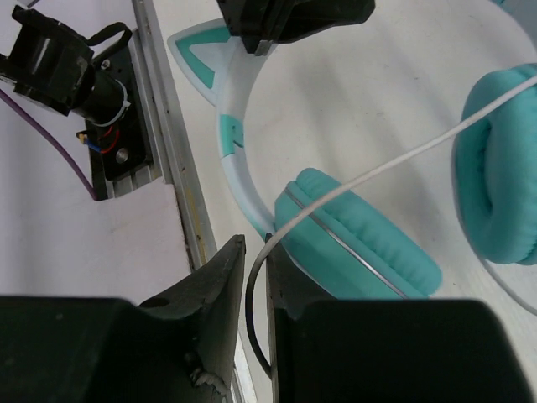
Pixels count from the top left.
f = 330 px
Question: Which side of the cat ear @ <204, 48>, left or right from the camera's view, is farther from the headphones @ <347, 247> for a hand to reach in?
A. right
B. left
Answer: B

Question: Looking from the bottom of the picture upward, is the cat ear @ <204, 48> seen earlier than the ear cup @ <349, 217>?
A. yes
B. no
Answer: B

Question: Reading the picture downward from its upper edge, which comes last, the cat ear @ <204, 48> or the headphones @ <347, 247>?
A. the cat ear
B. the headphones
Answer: B

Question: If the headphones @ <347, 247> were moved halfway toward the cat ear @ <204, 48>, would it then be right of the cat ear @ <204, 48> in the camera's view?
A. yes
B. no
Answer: A

